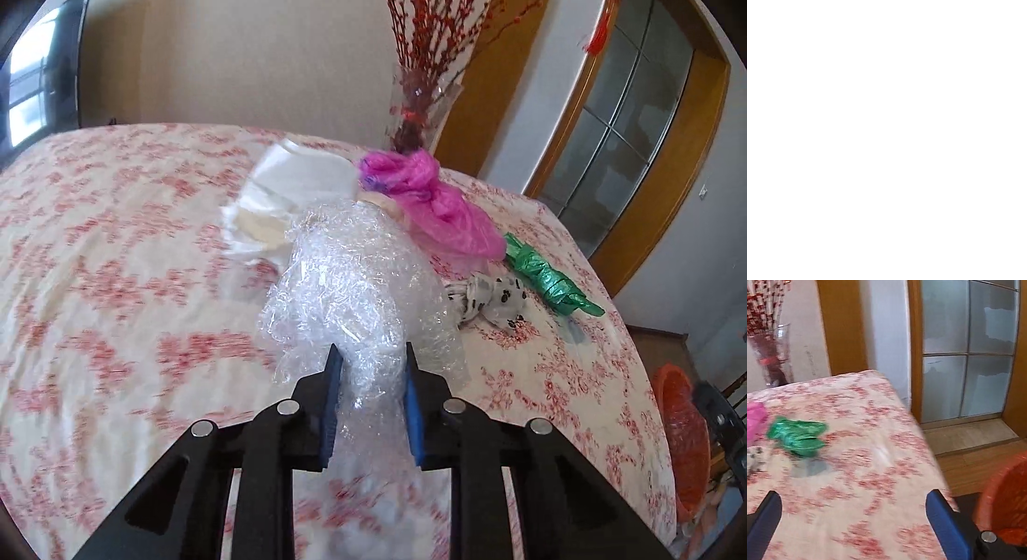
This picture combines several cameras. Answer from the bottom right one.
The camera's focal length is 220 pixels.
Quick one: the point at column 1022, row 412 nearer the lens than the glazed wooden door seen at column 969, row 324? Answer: No.
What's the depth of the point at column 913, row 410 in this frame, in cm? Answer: 110.8
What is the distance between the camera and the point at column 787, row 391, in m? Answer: 0.459
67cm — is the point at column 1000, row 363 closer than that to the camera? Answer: No.
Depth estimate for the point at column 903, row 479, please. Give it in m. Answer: 0.242
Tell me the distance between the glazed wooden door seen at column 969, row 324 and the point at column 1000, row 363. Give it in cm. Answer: 42.7
